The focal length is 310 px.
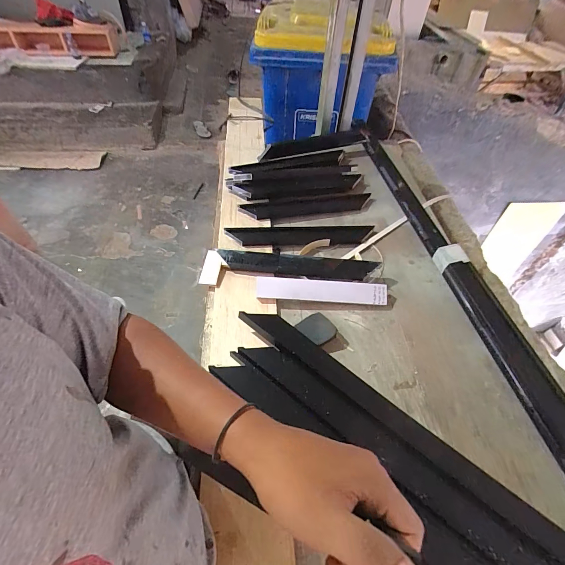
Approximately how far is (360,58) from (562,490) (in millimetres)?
1249

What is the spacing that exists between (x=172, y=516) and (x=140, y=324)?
0.616 feet

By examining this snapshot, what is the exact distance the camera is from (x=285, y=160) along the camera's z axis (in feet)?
3.197

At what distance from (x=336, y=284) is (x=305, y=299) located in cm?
7.4

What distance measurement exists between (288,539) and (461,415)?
0.340 metres

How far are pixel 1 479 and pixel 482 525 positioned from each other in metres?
0.526

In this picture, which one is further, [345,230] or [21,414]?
[345,230]

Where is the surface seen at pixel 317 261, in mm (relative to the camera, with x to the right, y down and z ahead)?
(79, -48, 702)

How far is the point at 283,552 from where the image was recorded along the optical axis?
0.397 metres

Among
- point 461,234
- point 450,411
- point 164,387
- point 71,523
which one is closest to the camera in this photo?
point 71,523

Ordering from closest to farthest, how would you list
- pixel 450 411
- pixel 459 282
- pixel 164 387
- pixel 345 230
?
pixel 164 387 < pixel 450 411 < pixel 459 282 < pixel 345 230

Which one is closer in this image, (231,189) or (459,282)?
(459,282)

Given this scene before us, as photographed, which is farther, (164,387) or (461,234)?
(461,234)

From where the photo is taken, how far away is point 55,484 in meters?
0.162

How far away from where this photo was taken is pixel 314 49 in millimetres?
1212

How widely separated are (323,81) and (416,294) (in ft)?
2.666

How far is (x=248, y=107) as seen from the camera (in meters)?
1.298

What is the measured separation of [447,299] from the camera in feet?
2.254

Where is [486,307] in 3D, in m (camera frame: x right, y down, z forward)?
(0.420, 0.052, 0.642)

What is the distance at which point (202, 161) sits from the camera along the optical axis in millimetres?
2567

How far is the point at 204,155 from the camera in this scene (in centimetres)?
258.0

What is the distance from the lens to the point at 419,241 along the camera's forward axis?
801 mm

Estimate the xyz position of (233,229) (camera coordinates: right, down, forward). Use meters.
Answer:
(-0.120, -0.131, 0.769)
